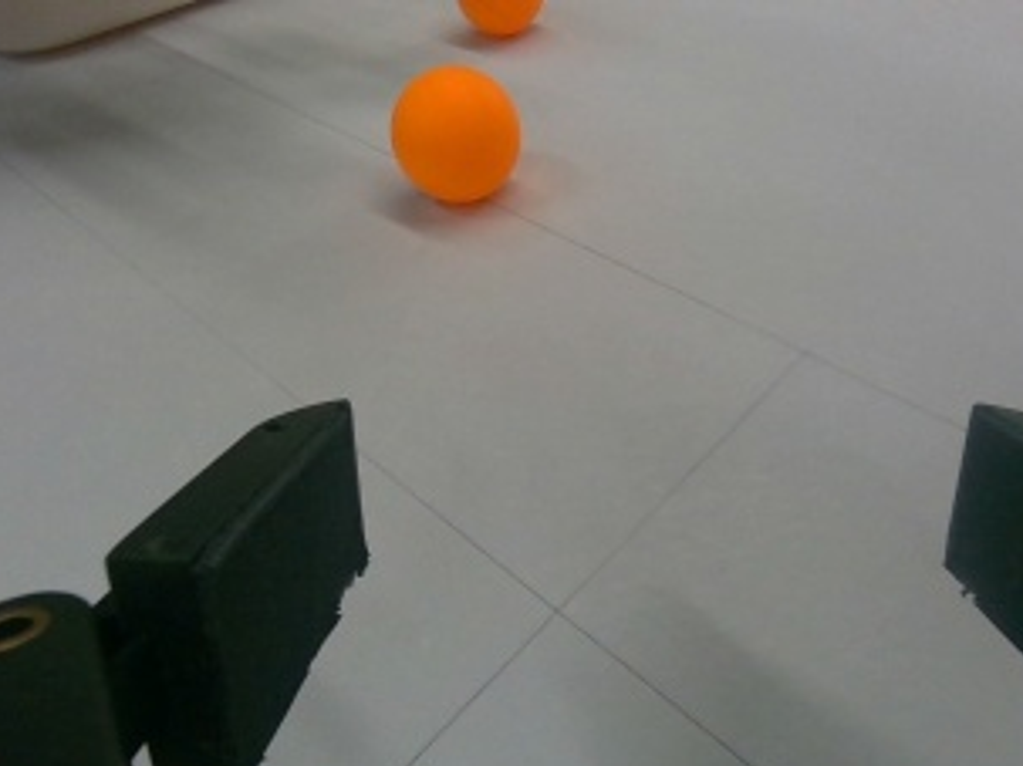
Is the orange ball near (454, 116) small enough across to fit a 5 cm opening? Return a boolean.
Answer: true
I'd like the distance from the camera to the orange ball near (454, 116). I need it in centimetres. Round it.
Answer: 21 cm
